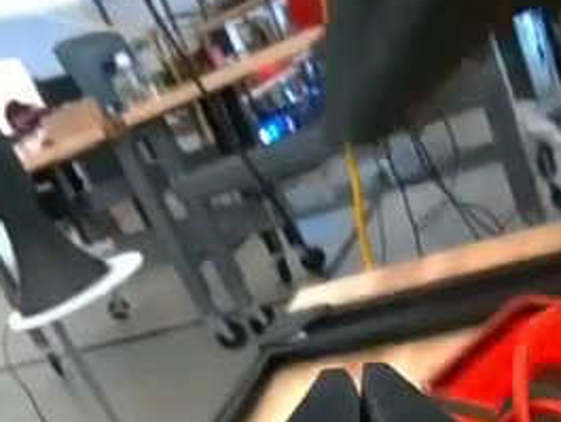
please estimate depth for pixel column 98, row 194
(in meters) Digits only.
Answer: 3.4
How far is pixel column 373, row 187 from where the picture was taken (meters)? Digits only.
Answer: 2.4
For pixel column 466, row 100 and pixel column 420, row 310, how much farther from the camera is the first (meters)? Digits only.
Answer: 1.5
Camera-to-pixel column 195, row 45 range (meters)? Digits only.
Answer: 2.5
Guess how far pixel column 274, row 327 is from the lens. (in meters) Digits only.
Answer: 0.7
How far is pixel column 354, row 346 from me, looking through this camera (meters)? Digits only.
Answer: 0.6
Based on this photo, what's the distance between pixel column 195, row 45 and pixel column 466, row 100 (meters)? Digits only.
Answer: 1.0
